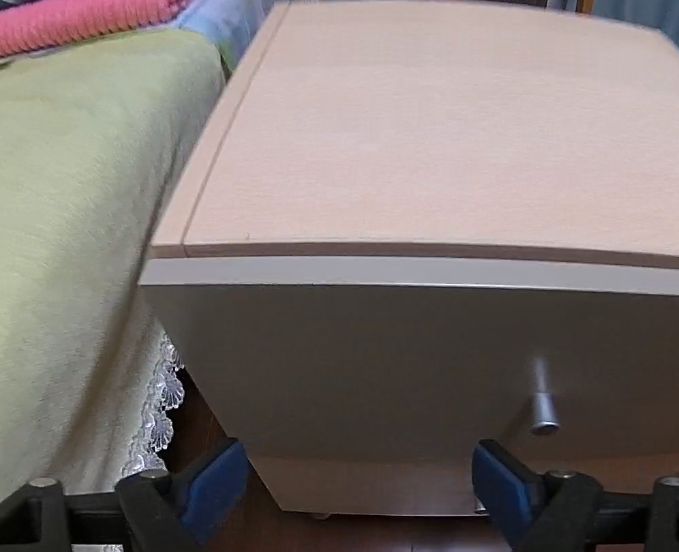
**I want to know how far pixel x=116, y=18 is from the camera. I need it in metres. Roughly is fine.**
0.65 metres or so.

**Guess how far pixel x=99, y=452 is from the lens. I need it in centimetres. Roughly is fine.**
40 centimetres.

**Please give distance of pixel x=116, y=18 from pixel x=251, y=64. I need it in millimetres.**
Just about 475 millimetres.

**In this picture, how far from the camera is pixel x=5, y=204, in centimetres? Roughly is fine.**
About 36 centimetres from the camera.

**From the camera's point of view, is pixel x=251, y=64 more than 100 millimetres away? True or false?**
true

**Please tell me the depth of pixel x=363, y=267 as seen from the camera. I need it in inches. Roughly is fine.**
The camera is 8 inches from pixel x=363, y=267.

